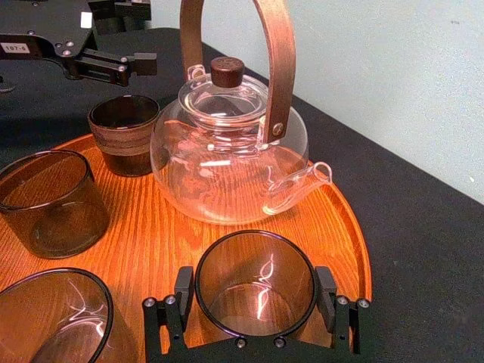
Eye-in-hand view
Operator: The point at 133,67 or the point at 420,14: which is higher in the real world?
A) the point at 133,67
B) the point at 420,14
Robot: B
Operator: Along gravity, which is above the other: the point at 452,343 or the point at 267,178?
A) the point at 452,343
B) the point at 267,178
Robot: B
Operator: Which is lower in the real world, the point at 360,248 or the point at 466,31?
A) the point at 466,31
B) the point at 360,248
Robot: B
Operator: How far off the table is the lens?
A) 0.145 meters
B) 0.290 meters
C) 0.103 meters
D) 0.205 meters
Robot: D
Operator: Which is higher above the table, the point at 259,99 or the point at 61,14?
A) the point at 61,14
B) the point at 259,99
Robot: A
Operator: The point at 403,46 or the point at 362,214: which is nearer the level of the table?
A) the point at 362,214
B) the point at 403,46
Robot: A
